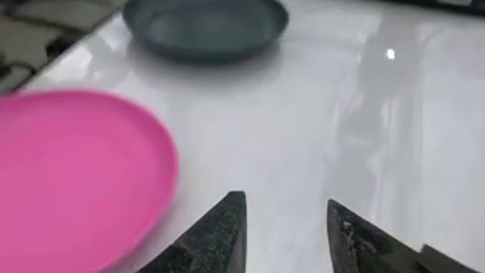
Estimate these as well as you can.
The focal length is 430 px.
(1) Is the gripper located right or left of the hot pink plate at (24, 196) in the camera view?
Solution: right
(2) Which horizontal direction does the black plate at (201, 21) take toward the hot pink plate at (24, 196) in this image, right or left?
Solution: left
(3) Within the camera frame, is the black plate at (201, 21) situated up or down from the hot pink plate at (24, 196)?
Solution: up
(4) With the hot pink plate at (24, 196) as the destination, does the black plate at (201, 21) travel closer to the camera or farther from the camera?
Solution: closer
